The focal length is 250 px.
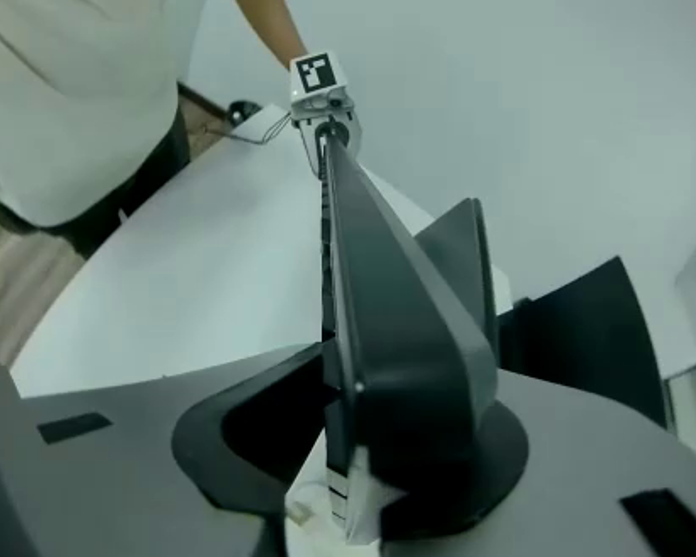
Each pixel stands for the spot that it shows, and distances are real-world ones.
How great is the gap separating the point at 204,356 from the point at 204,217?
260 mm

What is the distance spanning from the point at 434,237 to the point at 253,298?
0.455 meters

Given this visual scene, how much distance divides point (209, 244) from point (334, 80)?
1.216 ft

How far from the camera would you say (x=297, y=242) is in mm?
567

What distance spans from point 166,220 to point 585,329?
29.79 inches

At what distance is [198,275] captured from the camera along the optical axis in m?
0.436

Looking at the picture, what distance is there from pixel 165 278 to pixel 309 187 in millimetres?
406

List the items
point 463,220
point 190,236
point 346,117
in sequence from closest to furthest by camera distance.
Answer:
point 346,117
point 190,236
point 463,220

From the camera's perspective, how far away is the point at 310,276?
0.559 metres

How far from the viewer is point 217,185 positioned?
0.505 m

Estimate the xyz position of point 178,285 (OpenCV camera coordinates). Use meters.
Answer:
(-0.291, 0.023, 0.411)

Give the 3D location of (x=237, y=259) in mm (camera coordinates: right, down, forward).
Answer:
(-214, -30, 485)

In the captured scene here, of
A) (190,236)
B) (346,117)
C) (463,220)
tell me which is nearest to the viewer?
(346,117)

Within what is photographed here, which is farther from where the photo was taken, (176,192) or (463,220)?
(463,220)

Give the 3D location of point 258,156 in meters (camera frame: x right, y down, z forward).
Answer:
(-0.235, -0.301, 0.586)

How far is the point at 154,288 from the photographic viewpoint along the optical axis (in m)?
0.387

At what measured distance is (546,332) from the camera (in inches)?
15.83

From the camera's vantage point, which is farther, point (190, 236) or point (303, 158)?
point (303, 158)

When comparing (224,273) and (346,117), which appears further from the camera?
(224,273)

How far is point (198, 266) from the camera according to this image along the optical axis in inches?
17.30

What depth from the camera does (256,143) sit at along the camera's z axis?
0.598 metres

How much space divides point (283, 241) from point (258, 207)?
97mm

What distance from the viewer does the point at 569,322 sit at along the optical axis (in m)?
0.364
